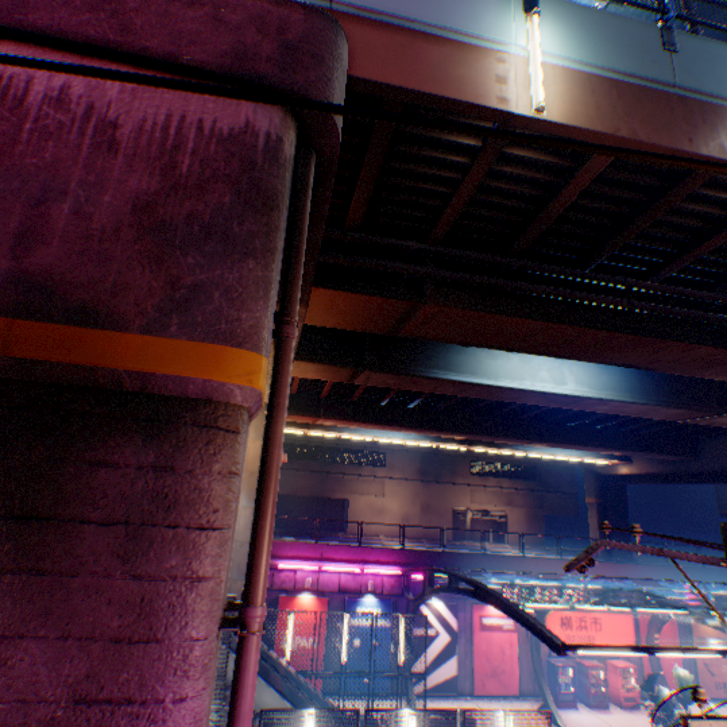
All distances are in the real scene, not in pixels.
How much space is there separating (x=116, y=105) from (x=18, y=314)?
2.28 metres

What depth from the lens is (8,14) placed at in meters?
4.01

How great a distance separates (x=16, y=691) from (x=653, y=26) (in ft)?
38.4

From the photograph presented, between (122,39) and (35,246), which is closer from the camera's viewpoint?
(35,246)

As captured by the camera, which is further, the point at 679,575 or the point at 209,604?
the point at 679,575

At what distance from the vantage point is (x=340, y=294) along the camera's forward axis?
8.92m

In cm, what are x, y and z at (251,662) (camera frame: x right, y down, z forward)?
(-95, 251, 357)

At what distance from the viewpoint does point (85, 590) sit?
121 inches

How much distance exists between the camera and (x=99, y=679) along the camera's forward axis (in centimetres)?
295

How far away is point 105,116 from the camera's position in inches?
159

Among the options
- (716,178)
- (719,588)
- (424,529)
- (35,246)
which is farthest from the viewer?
(424,529)

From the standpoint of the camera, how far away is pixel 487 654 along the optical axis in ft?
78.6

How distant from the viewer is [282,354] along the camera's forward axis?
14.2ft

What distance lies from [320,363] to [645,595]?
51.9 feet

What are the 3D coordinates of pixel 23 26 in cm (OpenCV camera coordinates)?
(-332, -328, 402)

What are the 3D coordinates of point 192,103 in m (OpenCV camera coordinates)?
(-1.76, -2.65, 4.31)

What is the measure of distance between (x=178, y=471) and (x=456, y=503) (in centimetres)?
4742

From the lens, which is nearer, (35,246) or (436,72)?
(35,246)

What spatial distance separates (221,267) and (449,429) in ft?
78.1

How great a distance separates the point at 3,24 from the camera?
3.97 meters

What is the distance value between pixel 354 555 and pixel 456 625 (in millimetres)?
6771

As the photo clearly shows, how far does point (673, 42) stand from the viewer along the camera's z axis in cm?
749

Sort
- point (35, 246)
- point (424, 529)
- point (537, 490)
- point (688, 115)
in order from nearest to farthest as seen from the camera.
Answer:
point (35, 246), point (688, 115), point (424, 529), point (537, 490)
